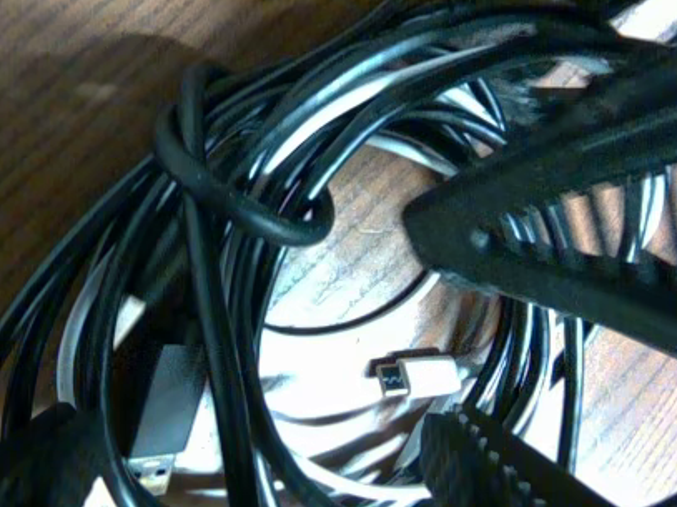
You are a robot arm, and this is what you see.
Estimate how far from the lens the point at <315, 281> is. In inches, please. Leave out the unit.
5.3

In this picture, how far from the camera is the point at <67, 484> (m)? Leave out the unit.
0.068

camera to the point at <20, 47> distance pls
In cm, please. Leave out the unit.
9.4

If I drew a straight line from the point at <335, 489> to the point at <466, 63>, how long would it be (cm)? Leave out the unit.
10.4

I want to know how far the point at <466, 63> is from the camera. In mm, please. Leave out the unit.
114

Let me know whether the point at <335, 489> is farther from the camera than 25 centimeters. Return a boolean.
False

